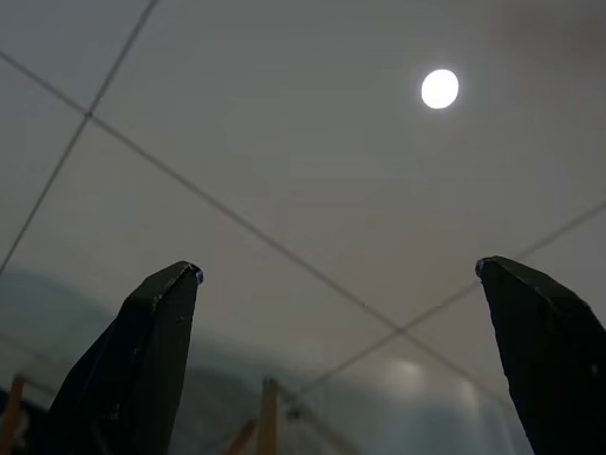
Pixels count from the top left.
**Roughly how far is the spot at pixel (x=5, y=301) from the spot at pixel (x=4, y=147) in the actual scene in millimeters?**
332

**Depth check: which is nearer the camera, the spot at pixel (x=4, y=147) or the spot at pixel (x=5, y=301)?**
spot at pixel (x=4, y=147)

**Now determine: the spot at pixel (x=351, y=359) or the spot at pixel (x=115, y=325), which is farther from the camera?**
spot at pixel (x=351, y=359)

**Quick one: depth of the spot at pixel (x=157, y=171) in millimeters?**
693

